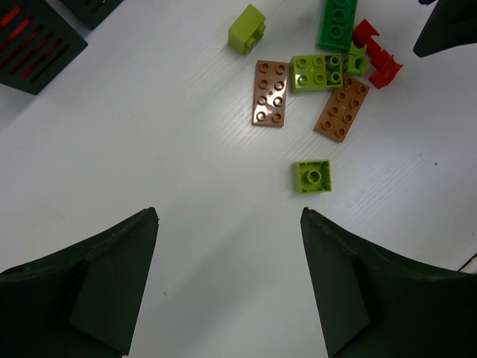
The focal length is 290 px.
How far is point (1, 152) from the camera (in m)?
0.289
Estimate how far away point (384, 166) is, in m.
0.310
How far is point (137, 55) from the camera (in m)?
0.291
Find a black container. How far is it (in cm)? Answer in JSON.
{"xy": [33, 45], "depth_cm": 23.7}
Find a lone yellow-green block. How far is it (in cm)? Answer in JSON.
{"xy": [247, 29], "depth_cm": 26.5}
